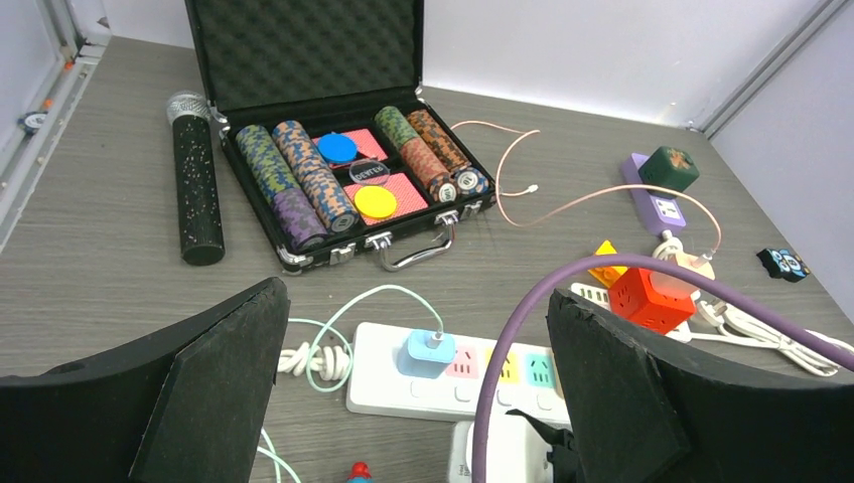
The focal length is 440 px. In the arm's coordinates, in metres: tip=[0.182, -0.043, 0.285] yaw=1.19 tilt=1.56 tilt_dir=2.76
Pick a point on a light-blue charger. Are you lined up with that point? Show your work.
Light-blue charger: pixel (428, 354)
Where the gripper would land, going straight down: (330, 470)
Gap right in the picture ≈ 0.063 m
Gap up in the picture ≈ 0.078 m
Picture right, in the arm's axes = (cos(yaw), sin(yaw)) = (cos(1.19), sin(1.19)) = (0.372, 0.928)
Picture up, in the arm's axes = (-sin(yaw), cos(yaw)) = (-0.928, 0.372)
Move = gap right * picture right + gap up * picture up = 0.063 * (0.372, 0.928) + 0.078 * (-0.928, 0.372) = (-0.049, 0.087) m
New position = tip + move = (0.182, -0.043) + (-0.049, 0.087) = (0.133, 0.044) m
Distance to move = sqrt((-0.049)^2 + 0.087^2) = 0.100 m
Lined up (within 0.02 m)? 0.100 >= 0.02, so no
